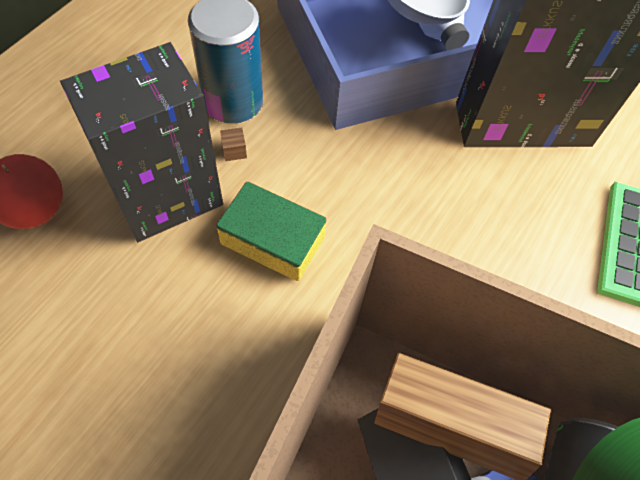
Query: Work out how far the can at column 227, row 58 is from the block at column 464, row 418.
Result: Roughly 379 millimetres in a straight line.
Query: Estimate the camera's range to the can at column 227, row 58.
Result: 564 millimetres.
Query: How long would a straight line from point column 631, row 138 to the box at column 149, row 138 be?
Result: Estimated: 521 millimetres.
